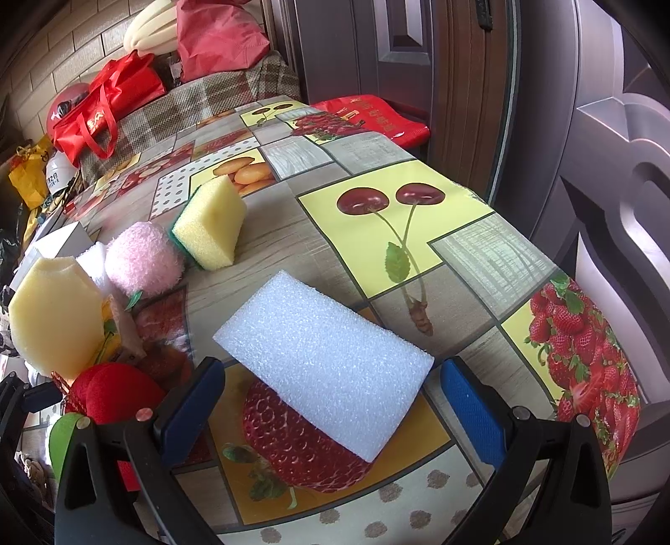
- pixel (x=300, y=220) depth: 18.8 centimetres
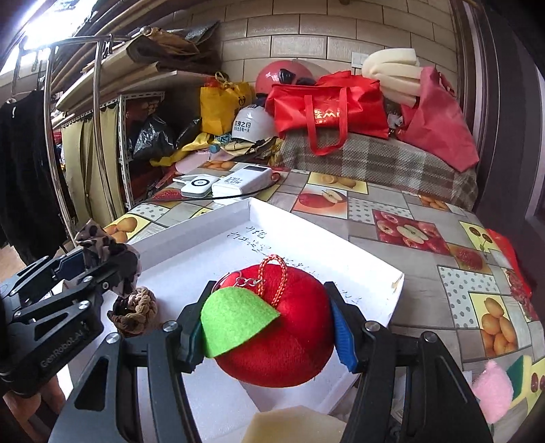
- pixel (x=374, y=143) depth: 56.2 centimetres
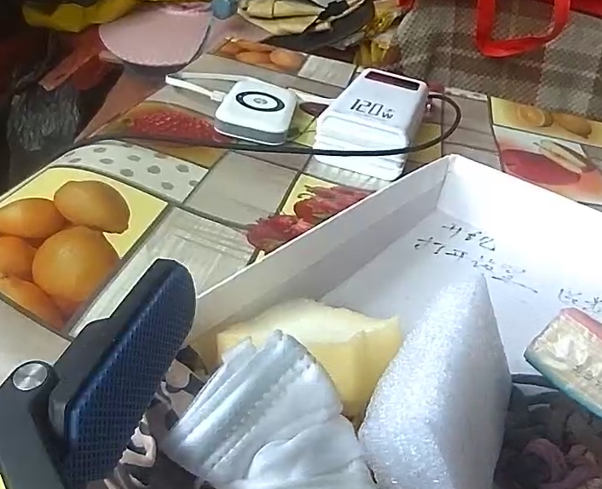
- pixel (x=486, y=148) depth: 45.8 centimetres
